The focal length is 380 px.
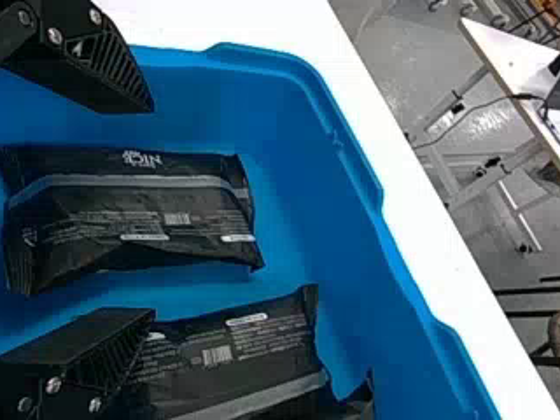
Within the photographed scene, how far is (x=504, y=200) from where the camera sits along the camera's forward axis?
196.5 centimetres

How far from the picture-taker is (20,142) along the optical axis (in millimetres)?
212

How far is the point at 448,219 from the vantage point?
0.398 m

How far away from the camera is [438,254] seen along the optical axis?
14.34 inches

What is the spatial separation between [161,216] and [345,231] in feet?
0.377

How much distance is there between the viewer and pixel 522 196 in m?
2.179

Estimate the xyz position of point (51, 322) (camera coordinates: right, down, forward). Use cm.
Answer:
(-11.2, 5.5, 18.8)

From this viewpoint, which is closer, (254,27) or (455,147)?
(254,27)

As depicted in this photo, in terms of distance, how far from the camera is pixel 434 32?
110.89 inches

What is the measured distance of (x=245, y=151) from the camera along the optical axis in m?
0.297

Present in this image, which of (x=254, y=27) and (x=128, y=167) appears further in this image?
(x=254, y=27)

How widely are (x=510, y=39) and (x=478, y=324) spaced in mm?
1096

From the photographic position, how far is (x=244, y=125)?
0.283m

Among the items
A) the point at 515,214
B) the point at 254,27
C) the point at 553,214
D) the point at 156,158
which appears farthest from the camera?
the point at 553,214

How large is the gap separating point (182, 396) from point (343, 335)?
0.122 m

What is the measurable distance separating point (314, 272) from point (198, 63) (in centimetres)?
15.7

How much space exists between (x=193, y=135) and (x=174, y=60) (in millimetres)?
60

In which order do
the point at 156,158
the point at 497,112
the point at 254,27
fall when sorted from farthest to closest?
1. the point at 497,112
2. the point at 254,27
3. the point at 156,158

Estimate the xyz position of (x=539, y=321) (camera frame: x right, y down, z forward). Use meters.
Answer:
(1.204, 0.516, 1.718)

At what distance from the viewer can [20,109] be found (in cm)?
19.7

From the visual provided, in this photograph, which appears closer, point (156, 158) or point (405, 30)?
point (156, 158)

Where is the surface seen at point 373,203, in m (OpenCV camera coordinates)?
(0.059, -0.004, 0.239)

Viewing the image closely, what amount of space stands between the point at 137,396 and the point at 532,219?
2.494m
